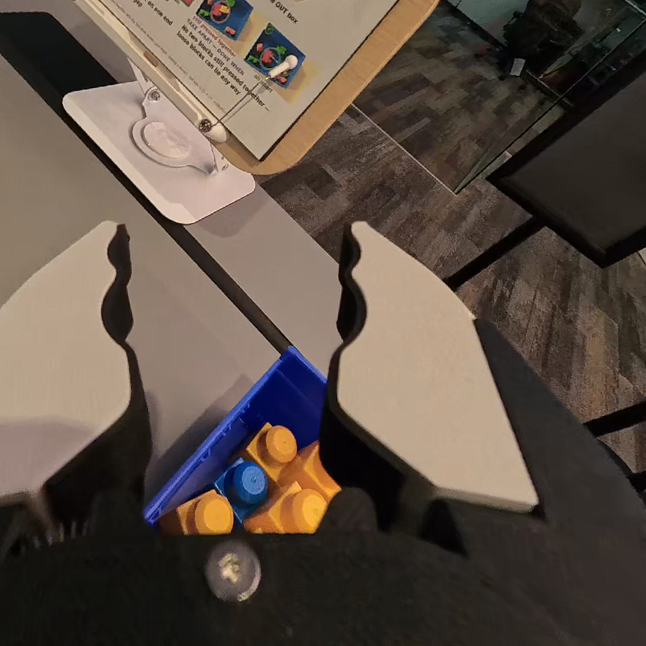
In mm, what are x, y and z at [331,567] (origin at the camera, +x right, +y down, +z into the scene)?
(0, 26, 56)

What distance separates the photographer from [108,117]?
0.493 m

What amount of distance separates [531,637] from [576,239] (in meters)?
0.885

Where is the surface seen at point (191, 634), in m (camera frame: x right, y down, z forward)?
(-0.014, 0.030, 0.049)

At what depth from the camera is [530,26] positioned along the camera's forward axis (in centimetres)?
500.8

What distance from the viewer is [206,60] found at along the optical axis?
36.5cm

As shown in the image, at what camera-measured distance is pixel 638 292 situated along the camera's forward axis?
3451 mm

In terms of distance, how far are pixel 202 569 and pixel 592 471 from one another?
55 millimetres

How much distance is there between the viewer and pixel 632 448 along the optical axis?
2.286 metres

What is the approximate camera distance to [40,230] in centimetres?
38.1

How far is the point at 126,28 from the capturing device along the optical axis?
14.55 inches

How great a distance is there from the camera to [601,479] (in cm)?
7.6

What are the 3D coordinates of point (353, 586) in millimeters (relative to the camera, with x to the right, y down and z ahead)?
(2, 27, 55)

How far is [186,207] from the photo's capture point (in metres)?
0.496
